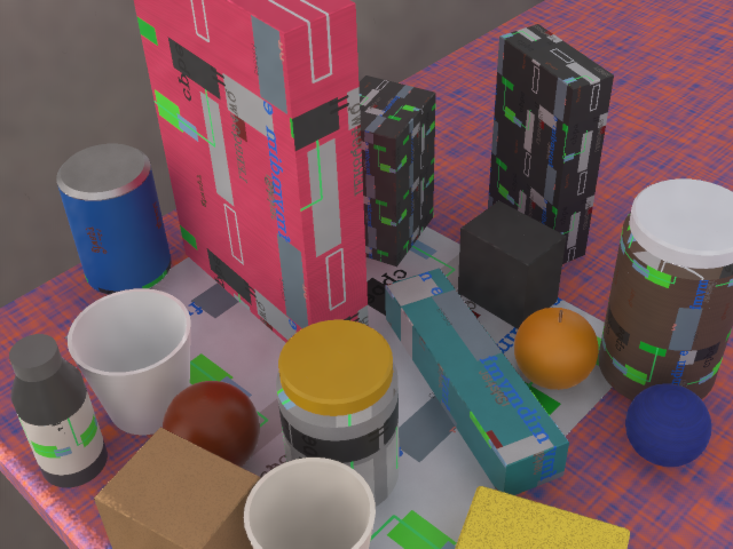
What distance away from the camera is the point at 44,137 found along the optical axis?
1.054m

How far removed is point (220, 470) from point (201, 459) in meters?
0.016

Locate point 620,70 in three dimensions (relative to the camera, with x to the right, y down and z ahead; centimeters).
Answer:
(27.8, -22.4, 107.0)

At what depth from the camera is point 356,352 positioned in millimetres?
604

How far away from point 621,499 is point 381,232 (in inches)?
11.60

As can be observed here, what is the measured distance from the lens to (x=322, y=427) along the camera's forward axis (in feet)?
1.928

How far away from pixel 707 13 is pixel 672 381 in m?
0.638

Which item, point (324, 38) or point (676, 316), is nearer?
point (324, 38)

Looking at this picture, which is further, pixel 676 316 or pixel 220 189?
pixel 220 189

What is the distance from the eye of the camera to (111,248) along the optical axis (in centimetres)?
78.3

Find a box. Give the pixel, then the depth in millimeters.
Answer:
(549, 133), 760 millimeters

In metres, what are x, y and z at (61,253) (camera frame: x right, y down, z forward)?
(-0.359, -0.025, 1.146)

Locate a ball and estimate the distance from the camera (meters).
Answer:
[215,420], 0.642 meters

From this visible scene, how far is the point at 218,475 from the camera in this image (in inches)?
23.06

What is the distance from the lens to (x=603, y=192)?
910 mm

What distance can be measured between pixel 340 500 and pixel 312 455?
0.033m

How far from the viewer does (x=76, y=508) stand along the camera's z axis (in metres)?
0.668

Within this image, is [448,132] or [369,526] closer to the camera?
[369,526]

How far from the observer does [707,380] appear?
2.297ft

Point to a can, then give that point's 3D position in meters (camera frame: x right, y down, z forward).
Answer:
(115,217), at (-0.197, -0.044, 0.764)
